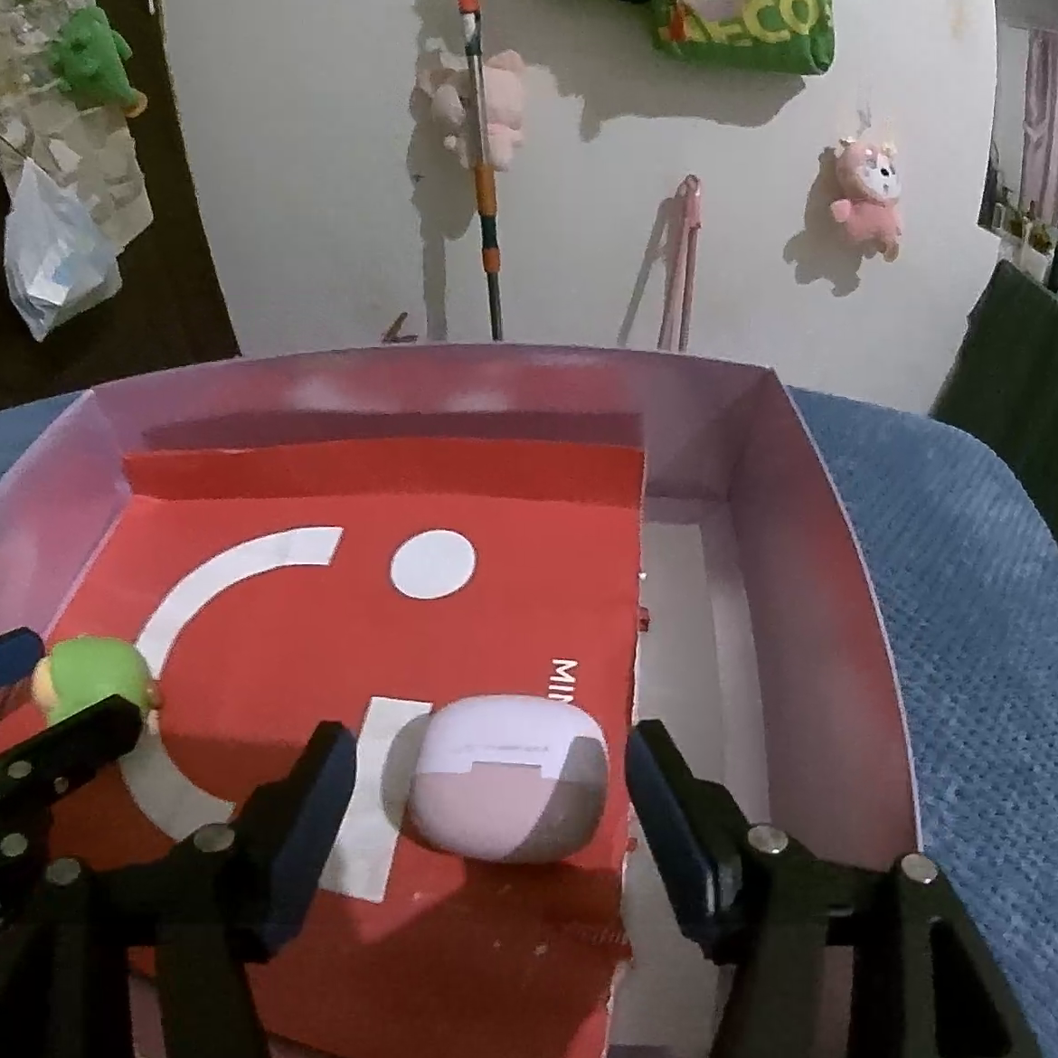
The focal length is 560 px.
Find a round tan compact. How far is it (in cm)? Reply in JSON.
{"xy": [509, 784], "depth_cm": 12.8}
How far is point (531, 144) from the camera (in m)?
0.798
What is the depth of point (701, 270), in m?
0.943
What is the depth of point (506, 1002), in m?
0.112
